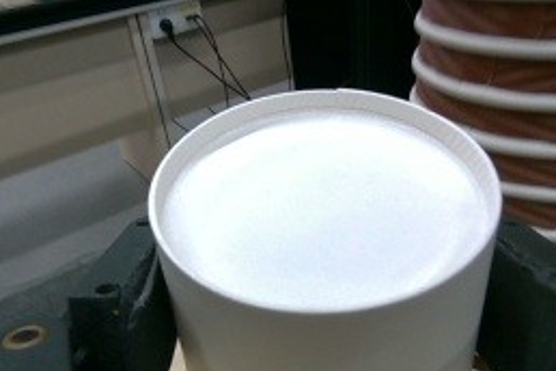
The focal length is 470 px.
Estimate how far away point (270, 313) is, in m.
0.062
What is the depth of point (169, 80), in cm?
144.3
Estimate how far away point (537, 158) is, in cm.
13.0
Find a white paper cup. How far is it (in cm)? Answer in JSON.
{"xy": [324, 272], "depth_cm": 6.8}
